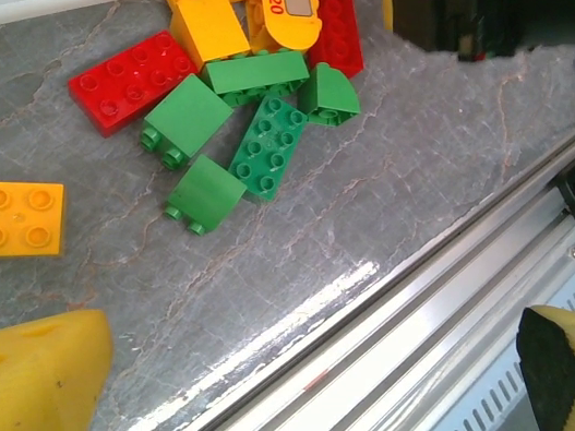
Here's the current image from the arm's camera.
Which way, left or right, should the robot turn its wrist to bring the yellow brick at (19, 220) to the middle of the picture?
left
If a marble started at the yellow brick at (19, 220) and rolled straight toward the left edge of the photo, would it cross the photo's centre line?
no
